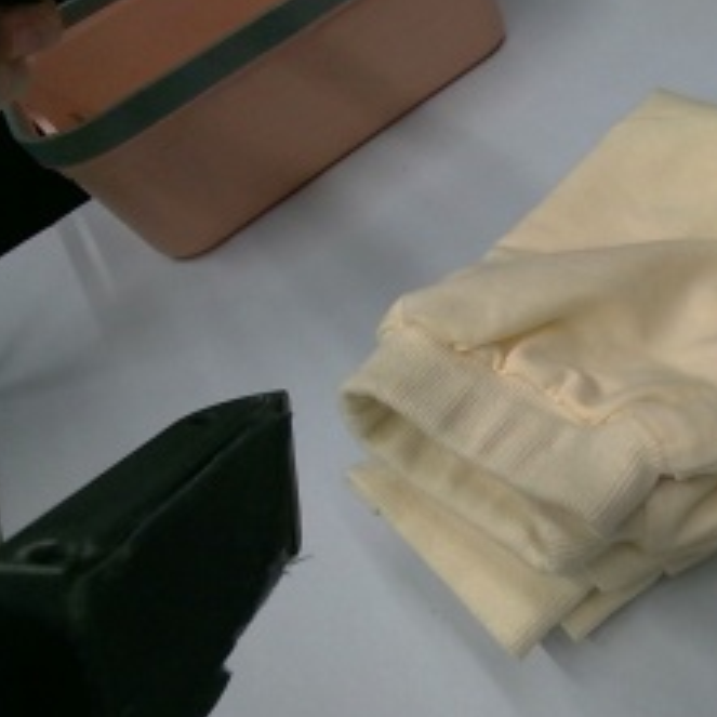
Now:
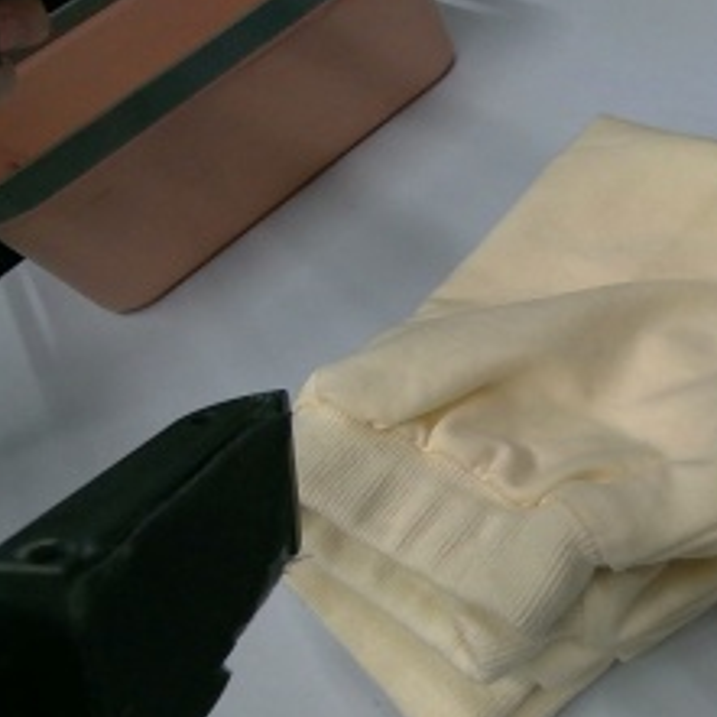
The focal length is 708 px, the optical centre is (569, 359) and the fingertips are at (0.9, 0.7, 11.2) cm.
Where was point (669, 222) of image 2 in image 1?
out of view
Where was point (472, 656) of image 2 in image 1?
[543, 551]
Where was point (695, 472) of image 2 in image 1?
out of view
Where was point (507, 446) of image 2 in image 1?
[576, 372]
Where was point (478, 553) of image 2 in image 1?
[553, 459]
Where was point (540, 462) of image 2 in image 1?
[604, 388]
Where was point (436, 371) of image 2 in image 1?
[514, 302]
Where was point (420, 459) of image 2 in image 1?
[496, 379]
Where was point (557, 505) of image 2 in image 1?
[627, 420]
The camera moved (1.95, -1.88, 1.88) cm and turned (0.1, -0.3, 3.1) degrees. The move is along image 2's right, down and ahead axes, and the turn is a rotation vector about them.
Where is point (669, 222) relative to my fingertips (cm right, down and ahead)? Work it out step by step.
Match in image 1: out of view, so can't triangulate
Depth by eye ≈ 24.4 cm
Right of the camera = (x - centre x) · depth / focal length = (669 - 569) · 24.4 / 708 = 3.4 cm
Down from the camera = (y - centre y) · depth / focal length = (222 - 359) · 24.4 / 708 = -4.7 cm
From the fingertips = (right, down, depth) - fingertips = (3.4, -4.7, 24.4) - (0.9, 0.7, 11.2) = (2.5, -5.4, 13.2) cm
Would closing now pinch that exact spot? no
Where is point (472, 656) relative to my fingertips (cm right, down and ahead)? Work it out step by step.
Match in image 1: (543, 551)
Lens distortion: small
With the camera's turn undone = (543, 551) rotated by (-0.1, 0.3, -3.1) degrees = (557, 553)
Parallax in y = 553 - 656 = -103 px
Pixels from centre = 553 - 359 = 194 px
Depth = (focal length · move down - pixels from centre · move ahead) / parallax = (708 · (-1.88) - 194 · 1.88) / (-103) = (-1331.04 - 364.72) / (-103) = -1695.76 / (-103) = 16.5 cm
Right of the camera = (x - centre x) · depth / focal length = (472 - 569) · 16.5 / 708 = -2.3 cm
Down from the camera = (y - centre y) · depth / focal length = (656 - 359) · 16.5 / 708 = 6.9 cm
From the fingertips = (right, down, depth) - fingertips = (-2.3, 6.9, 16.5) - (0.9, 0.7, 11.2) = (-3.2, 6.2, 5.3) cm
Would closing now pinch that exact spot? no
